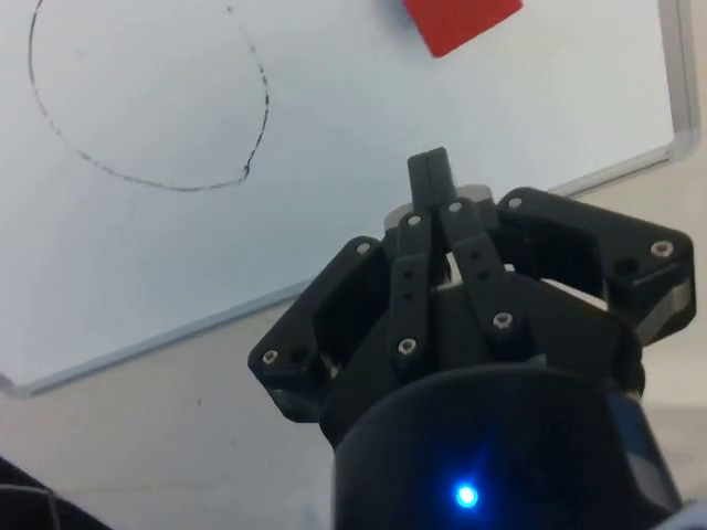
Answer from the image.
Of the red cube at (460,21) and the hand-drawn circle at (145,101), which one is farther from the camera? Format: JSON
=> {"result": "hand-drawn circle"}
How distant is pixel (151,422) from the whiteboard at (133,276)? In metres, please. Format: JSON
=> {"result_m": 0.205}
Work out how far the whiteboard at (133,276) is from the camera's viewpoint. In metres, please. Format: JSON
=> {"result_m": 0.511}
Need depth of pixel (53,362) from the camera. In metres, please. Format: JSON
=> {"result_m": 0.578}
